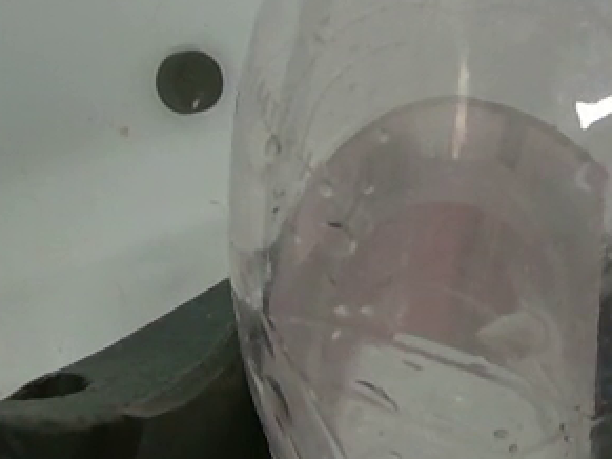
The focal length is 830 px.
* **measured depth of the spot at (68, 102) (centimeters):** 37.8
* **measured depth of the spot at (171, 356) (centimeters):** 8.8
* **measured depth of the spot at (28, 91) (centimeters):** 36.8
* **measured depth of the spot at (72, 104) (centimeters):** 37.9
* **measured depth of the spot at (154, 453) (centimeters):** 6.6
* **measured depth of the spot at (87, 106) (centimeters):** 38.3
